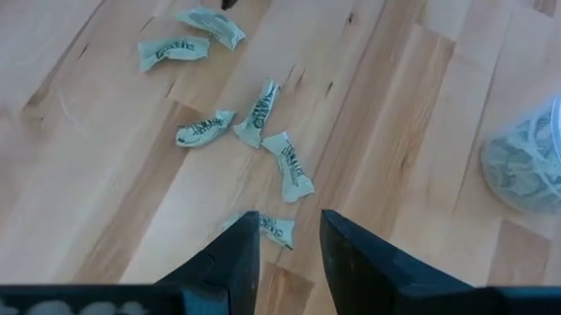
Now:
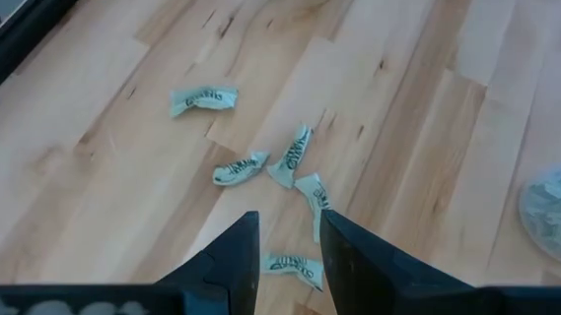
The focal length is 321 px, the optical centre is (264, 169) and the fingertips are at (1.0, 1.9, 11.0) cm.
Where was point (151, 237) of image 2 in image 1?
[113, 204]
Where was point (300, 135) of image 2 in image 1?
[266, 92]
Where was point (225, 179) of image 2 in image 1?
[189, 140]
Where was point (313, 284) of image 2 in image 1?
[282, 243]
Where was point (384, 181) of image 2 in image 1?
[353, 138]
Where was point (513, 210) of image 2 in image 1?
[476, 163]
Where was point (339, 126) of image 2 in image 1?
[308, 82]
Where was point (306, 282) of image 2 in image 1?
[275, 241]
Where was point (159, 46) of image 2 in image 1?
out of view
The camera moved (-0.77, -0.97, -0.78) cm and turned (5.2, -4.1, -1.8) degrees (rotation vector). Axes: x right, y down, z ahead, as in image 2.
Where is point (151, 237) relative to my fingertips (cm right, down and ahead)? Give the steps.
Match in image 1: (113, 204)
Lens distortion: small
With the camera's turn undone = (113, 204) rotated by (-5.2, 4.1, 1.8) degrees = (137, 228)
Shift in x = 137 - 151 = -14 px
Pixels from centre = 137 - 264 = -127 px
Depth = (focal length × move right - pixels from centre × move ahead) / shift = (321 × (-0.77) - (-127) × (-0.78)) / (-14) = (-247.17 - 99.06) / (-14) = -346.23 / (-14) = 24.7 cm
Right of the camera = (x - centre x) × depth / focal length = (151 - 264) × 24.7 / 321 = -8.7 cm
Down from the camera = (y - centre y) × depth / focal length = (237 - 169) × 24.7 / 321 = 5.2 cm
Offset = (right, down, depth) - fingertips = (-8.7, 5.2, 24.7) - (1.0, 1.9, 11.0) = (-9.7, 3.3, 13.7) cm
If I closed now, would that point be between the fingertips? no
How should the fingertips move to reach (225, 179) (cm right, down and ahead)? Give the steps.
Match in image 1: (189, 140)
Lens distortion: small
With the camera's turn undone = (189, 140) rotated by (-5.2, 4.1, 1.8) degrees = (214, 167)
Shift in y = 167 - 179 = -12 px
Pixels from centre = 167 - 169 = -2 px
Depth = (focal length × move down - pixels from centre × move ahead) / shift = (321 × (-0.97) - (-2) × (-0.78)) / (-12) = (-311.37 - 1.56) / (-12) = -312.93 / (-12) = 26.1 cm
Right of the camera = (x - centre x) × depth / focal length = (225 - 264) × 26.1 / 321 = -3.2 cm
Down from the camera = (y - centre y) × depth / focal length = (179 - 169) × 26.1 / 321 = 0.8 cm
Offset = (right, down, depth) - fingertips = (-3.2, 0.8, 26.1) - (1.0, 1.9, 11.0) = (-4.2, -1.1, 15.1) cm
If I closed now, would that point be between the fingertips? no
